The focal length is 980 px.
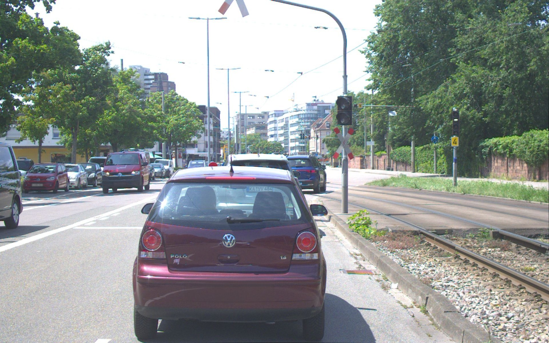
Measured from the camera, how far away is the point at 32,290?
11.4 meters

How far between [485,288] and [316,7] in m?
14.5

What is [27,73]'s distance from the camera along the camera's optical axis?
146 feet

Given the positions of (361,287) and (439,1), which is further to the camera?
(439,1)

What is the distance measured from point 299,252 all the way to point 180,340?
1.31m

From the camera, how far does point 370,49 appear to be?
245ft

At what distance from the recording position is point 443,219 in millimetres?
22587

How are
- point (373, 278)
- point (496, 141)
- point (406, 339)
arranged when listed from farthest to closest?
point (496, 141) → point (373, 278) → point (406, 339)

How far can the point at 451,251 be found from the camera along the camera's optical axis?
15898 mm

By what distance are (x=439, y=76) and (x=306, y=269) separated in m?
62.1

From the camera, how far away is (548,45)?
213 ft

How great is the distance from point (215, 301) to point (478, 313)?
3221 millimetres

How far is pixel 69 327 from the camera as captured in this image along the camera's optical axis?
8.91 m

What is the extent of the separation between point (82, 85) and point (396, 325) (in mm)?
59738

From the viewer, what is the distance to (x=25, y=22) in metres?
44.9

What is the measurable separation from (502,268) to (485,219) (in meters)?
9.43

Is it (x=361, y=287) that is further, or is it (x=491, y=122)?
(x=491, y=122)

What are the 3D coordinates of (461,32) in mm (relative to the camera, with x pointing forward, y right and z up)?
(66949, 12868, 9204)

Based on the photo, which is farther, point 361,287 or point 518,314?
point 361,287

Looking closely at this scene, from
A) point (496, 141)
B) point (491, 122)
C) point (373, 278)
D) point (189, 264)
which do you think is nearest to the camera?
point (189, 264)

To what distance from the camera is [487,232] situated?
19194mm

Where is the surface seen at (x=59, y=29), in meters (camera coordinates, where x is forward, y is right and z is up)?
(47.20, -10.26, 6.64)

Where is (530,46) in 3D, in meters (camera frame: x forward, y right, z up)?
(61.95, 16.29, 7.65)
